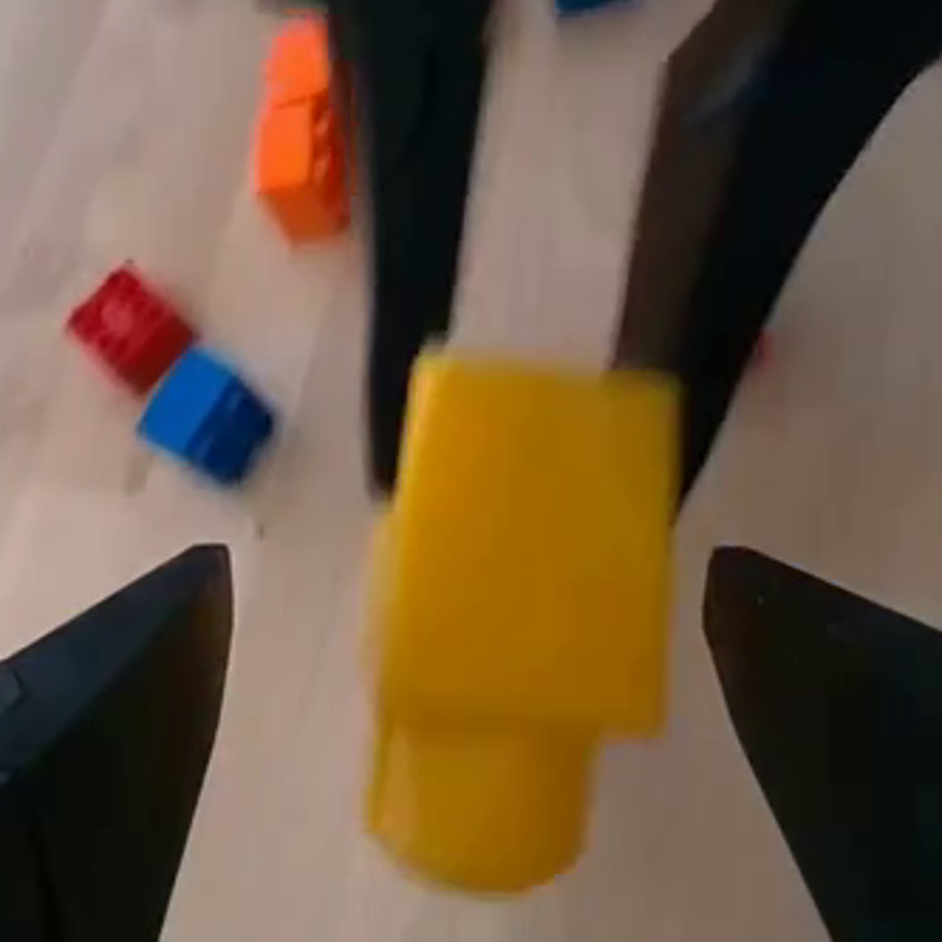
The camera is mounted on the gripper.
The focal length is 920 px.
> Which side would I find the small blue plastic brick at (207,420) on relative to my fingers, left or right?
left
> How far up or down in the gripper frame must the TCP shift to be aligned with the yellow block at (521,586) (meters)? Digits only. Count up as positive.
0.010
> How far is it, along the gripper's heading, from the fingertips to the red block at (125,321) (meters)? Digits only.
0.202
> Work out how far the small blue plastic brick at (207,420) is from the camera's viewpoint. Report lengths in meters. Digits only.
0.267
> gripper has to go right for the red block at (125,321)?
no
> Work out how far left or right the yellow block at (521,586) is from the claw. Report lengths in meters. Digits only. Count right as positive.
0.004
